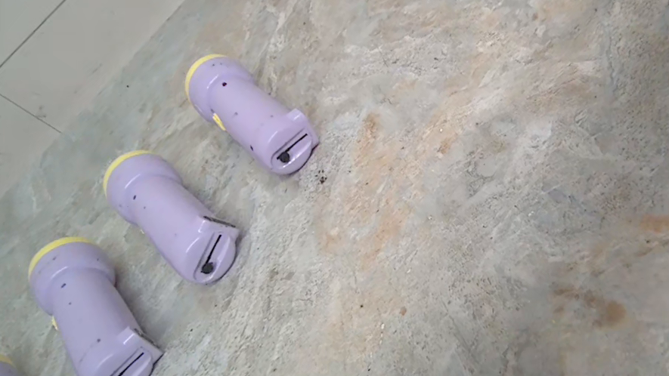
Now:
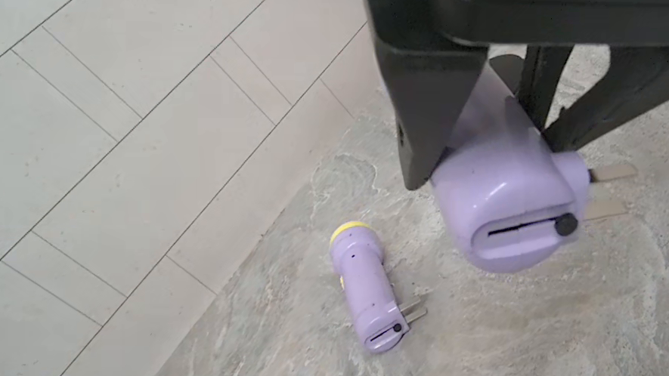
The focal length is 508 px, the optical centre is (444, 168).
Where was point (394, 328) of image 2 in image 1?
out of view
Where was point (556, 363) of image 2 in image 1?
out of view
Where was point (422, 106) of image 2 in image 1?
moved
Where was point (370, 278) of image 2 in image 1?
out of view
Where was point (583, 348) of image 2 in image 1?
out of view
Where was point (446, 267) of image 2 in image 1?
out of view
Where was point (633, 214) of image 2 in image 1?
out of view
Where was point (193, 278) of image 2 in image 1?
out of view
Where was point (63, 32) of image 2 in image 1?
out of view
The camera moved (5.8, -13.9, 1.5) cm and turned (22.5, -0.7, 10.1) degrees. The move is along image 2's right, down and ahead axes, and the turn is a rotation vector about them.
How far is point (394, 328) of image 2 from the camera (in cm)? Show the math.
In image 1: out of view, so can't triangulate
Depth by eye: about 37.7 cm
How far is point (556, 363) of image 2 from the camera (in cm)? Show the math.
In image 1: out of view, so can't triangulate
Depth by eye: about 29.1 cm
